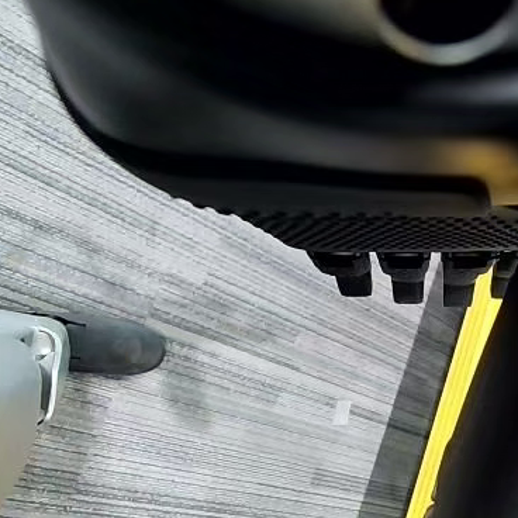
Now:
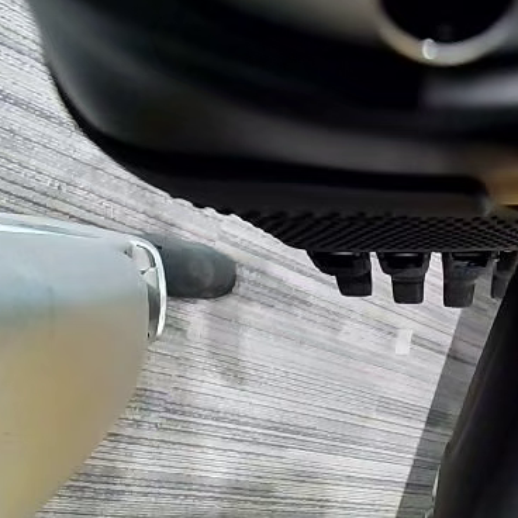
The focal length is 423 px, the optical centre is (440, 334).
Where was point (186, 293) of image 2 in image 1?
[110, 369]
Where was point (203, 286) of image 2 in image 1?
[129, 362]
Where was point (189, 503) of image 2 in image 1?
out of view
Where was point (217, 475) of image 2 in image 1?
out of view
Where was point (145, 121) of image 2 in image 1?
on the gripper
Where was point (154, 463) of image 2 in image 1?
out of view
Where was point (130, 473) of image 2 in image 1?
out of view
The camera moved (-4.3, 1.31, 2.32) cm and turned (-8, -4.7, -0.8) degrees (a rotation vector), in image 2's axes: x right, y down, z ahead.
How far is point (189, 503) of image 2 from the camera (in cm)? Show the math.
Match in image 1: out of view, so can't triangulate
Depth by eye ≈ 51.6 cm
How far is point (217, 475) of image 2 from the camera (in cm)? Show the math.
Match in image 1: out of view, so can't triangulate
Depth by eye ≈ 53.0 cm
